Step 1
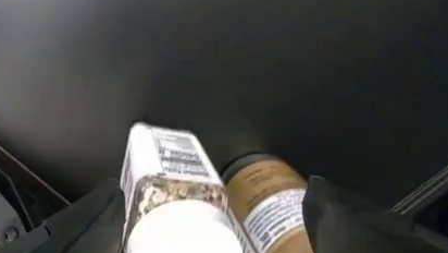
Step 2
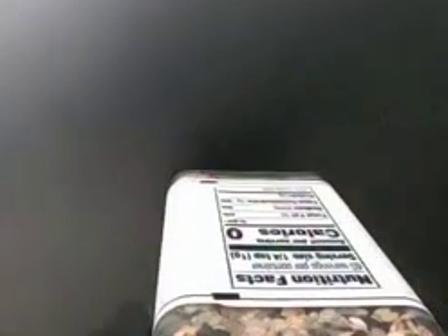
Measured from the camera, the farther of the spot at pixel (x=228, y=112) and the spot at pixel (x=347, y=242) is the spot at pixel (x=228, y=112).
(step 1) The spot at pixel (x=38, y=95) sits 0.22 meters from the camera.
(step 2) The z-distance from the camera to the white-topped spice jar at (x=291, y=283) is 0.09 meters.
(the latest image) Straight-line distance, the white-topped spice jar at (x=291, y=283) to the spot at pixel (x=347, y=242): 0.02 meters.
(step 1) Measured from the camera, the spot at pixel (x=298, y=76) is 0.26 meters away.
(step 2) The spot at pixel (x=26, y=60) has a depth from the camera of 0.20 meters.
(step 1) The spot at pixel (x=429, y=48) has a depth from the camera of 0.28 meters.
